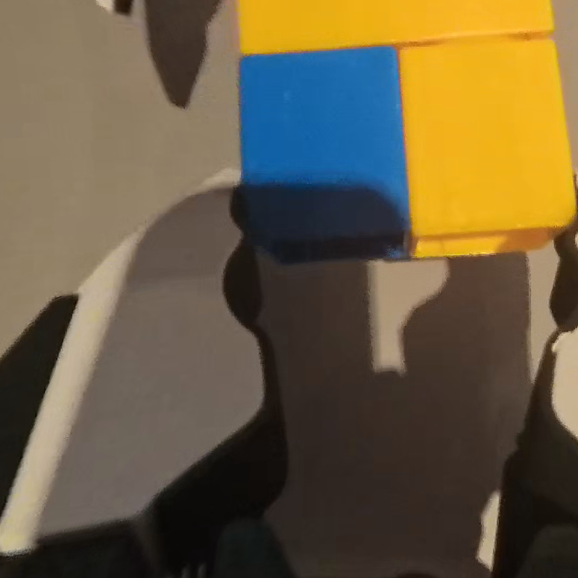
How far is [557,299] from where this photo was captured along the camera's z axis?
10.5cm

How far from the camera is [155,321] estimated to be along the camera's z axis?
9.1cm

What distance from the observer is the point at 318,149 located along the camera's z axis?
11.3cm

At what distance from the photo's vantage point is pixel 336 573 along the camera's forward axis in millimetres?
170

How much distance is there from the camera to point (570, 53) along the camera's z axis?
19.5 cm
